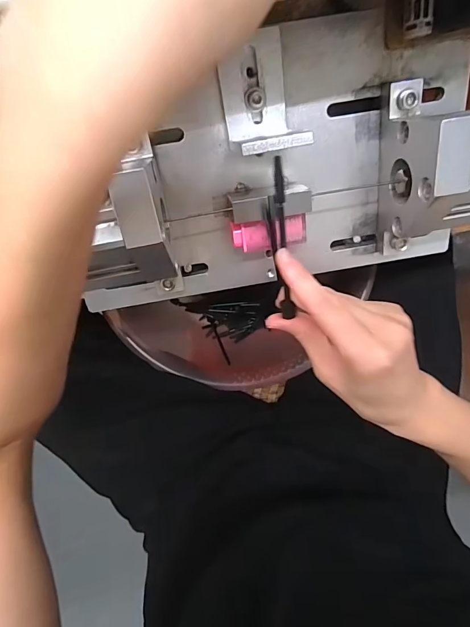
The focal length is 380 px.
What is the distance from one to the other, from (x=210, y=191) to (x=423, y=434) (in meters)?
0.221

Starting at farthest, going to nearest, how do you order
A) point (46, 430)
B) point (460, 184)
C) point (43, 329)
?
point (46, 430) > point (460, 184) > point (43, 329)

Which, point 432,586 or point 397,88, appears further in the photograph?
point 432,586

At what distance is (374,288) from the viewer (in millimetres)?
500

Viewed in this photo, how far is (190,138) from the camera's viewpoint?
0.788 ft

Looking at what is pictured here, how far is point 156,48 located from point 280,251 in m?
0.151

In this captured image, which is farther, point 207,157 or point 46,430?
point 46,430

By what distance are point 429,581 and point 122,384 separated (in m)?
0.388

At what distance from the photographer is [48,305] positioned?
143mm

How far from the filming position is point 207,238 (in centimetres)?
26.9

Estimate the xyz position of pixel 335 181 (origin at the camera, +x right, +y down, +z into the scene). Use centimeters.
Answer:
(6.9, -9.0, 26.1)

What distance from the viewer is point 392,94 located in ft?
0.756

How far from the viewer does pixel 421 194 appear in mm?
215

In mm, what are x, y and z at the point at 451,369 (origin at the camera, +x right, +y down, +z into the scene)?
(273, 71, 481)

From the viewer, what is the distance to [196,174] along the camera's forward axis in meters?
0.251

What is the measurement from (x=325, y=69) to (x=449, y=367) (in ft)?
1.294

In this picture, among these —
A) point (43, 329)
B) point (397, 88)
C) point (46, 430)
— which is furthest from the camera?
point (46, 430)

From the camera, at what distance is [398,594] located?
0.845 feet

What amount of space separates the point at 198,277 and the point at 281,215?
82 mm

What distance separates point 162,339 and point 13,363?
653mm

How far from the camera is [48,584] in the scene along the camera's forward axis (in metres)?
0.198

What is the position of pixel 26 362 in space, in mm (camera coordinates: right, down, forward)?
(-92, 22, 168)

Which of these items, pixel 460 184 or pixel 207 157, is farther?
pixel 207 157
